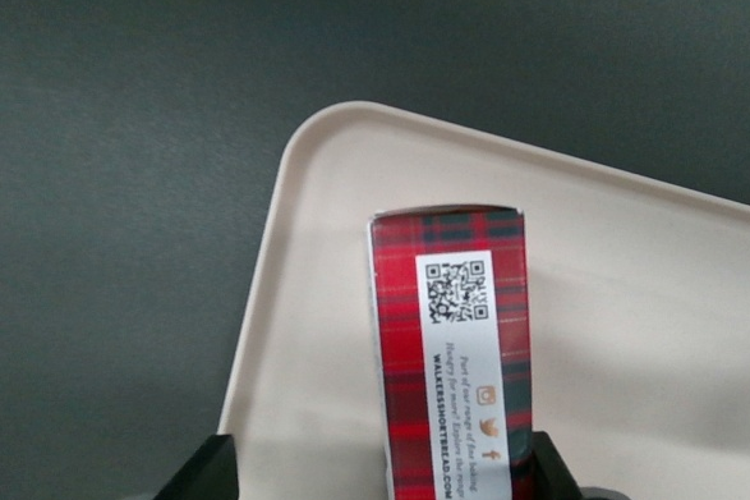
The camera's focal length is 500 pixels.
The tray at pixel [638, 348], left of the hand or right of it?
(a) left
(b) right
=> (b) right
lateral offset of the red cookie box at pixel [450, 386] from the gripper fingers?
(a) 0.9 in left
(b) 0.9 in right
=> (b) 0.9 in right
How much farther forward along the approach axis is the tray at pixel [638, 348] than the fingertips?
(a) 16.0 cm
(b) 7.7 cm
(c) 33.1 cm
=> (b) 7.7 cm
